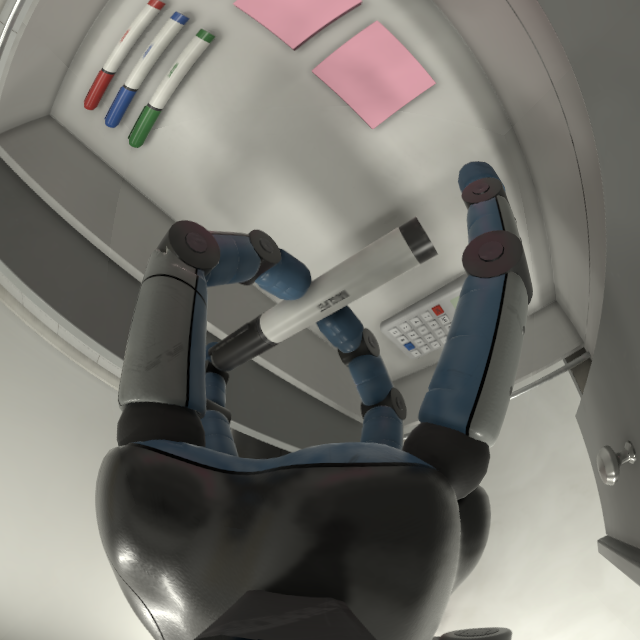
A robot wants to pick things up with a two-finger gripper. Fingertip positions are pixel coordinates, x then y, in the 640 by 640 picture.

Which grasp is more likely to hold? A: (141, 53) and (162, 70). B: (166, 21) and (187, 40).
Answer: A

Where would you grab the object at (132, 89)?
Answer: [[133, 63], [156, 78]]

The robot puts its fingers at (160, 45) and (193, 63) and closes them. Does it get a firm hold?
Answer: No

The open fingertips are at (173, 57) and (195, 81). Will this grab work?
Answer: Yes

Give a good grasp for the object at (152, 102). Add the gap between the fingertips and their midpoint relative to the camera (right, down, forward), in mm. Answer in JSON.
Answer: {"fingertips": [[157, 82], [182, 98]], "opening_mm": 37, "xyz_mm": [-142, -216, 164]}

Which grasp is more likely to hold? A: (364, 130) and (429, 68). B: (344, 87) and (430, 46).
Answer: A

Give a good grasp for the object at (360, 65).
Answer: [[337, 40], [407, 110]]

